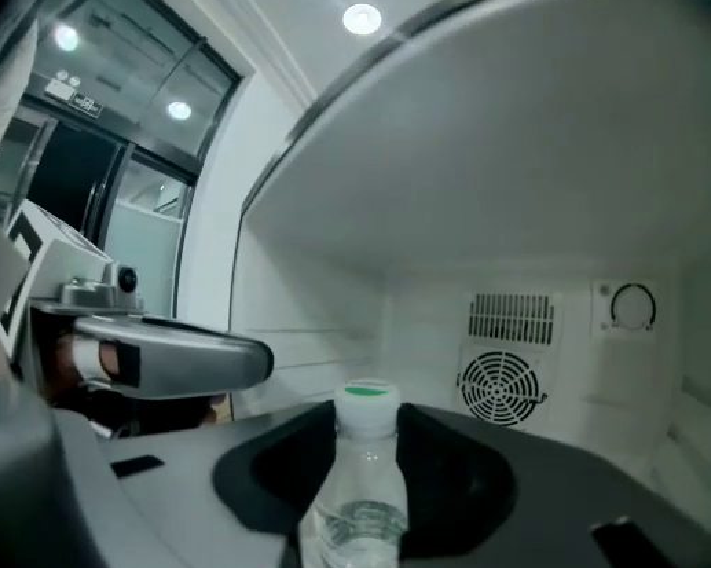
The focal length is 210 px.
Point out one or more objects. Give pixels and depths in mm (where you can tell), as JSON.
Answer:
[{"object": "round fan grille", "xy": [498, 384], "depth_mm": 165}, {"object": "dial", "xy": [633, 308]}, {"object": "clear bottle", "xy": [361, 524]}, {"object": "small white fridge", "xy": [574, 209]}]

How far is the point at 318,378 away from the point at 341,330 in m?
0.07

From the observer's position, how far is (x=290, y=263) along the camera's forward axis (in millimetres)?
220

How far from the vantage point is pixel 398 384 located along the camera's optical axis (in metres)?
0.28

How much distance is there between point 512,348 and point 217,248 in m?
2.94

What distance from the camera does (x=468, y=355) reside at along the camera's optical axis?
7.97 inches

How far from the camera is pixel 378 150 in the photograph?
0.09 meters

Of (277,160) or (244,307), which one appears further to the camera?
(244,307)

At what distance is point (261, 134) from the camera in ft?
9.03

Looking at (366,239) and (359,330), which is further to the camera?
(359,330)

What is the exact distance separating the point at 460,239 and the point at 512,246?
0.05m

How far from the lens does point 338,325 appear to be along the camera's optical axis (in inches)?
10.14

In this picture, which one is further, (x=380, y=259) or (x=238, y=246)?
(x=380, y=259)

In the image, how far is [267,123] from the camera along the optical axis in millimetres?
2804

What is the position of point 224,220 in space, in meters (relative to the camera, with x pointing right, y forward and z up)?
(-1.681, 2.417, 0.831)

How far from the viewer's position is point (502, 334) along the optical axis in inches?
7.14

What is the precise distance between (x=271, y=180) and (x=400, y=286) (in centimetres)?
21.7

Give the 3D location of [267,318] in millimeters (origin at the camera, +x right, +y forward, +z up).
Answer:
(-90, 201, -34)
